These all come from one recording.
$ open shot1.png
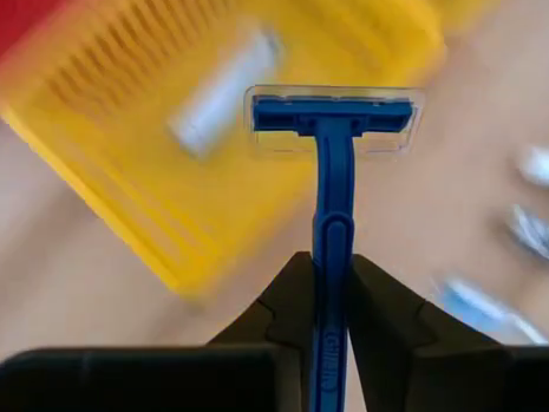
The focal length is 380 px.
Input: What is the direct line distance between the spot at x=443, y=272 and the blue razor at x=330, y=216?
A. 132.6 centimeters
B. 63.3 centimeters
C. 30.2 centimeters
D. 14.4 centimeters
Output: D
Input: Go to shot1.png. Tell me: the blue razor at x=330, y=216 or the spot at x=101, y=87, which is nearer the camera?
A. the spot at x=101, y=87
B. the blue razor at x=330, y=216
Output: B
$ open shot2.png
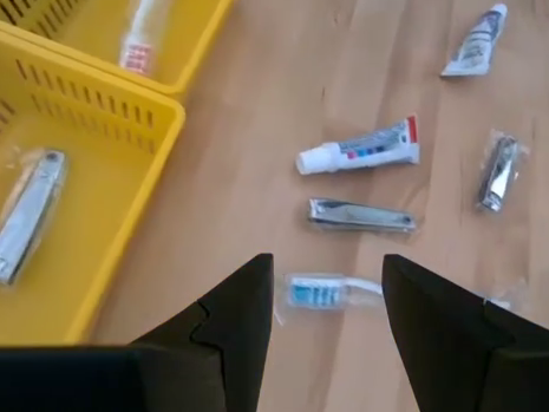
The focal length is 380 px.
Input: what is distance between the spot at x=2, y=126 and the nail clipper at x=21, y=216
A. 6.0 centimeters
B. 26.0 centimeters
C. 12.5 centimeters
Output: A
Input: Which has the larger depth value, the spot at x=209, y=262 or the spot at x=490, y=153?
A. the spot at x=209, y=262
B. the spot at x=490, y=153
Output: B
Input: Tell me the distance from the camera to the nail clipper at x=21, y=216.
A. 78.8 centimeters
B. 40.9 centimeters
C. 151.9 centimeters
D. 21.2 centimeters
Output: D
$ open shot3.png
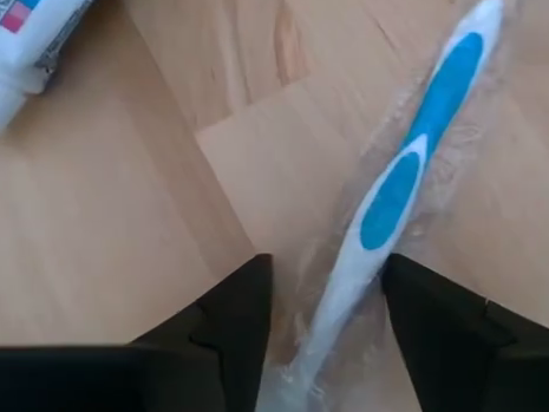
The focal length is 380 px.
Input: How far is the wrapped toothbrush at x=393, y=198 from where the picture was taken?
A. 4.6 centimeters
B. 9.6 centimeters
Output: B
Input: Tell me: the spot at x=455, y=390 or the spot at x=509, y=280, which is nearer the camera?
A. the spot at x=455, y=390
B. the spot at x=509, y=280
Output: A
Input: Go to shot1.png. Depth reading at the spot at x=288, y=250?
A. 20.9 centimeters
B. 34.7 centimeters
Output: A
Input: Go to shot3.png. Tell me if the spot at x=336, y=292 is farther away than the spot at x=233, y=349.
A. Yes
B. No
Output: A
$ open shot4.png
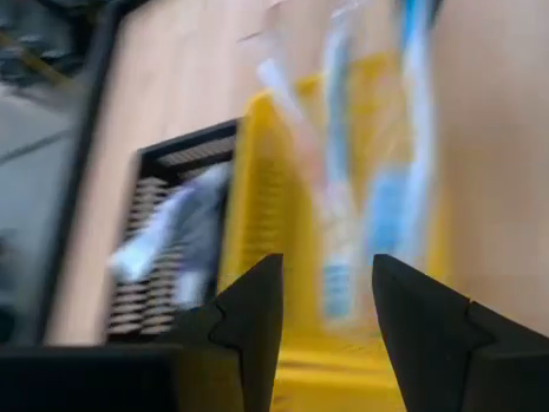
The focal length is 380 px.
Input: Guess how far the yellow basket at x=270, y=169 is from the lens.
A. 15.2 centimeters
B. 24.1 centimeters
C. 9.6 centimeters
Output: B
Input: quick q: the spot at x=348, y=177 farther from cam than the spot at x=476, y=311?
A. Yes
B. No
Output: A
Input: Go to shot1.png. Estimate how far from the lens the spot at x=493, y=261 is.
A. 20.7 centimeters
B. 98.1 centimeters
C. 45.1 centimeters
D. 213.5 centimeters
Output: A
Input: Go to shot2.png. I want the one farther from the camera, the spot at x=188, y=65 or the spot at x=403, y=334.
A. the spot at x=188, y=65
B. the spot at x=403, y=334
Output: A
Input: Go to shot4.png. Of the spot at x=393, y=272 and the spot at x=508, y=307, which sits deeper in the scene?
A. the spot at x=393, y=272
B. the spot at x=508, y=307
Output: B
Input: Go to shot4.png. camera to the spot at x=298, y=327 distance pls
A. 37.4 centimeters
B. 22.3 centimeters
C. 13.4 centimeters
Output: B
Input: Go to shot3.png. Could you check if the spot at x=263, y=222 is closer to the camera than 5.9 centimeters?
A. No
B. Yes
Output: A
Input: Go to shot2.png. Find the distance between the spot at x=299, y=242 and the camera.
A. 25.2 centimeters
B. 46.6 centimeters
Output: A
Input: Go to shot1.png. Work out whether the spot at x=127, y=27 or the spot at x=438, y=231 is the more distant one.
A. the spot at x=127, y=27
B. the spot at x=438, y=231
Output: B
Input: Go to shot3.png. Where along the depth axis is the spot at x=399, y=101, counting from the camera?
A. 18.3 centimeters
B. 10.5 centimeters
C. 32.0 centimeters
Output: B
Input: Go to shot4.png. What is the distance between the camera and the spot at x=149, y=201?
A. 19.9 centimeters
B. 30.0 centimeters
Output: B
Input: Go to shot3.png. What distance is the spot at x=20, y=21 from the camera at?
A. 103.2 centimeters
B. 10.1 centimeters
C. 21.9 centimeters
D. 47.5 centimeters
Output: B
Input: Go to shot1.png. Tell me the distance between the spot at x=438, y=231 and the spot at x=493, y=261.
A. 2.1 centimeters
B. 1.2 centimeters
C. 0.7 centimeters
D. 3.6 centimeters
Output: D
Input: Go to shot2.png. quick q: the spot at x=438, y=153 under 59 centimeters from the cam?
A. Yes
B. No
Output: A
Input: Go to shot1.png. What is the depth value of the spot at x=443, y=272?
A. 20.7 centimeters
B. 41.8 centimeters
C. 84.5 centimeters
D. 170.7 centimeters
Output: A
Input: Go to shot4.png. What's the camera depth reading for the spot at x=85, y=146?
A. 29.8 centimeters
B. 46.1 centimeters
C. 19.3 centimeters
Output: B
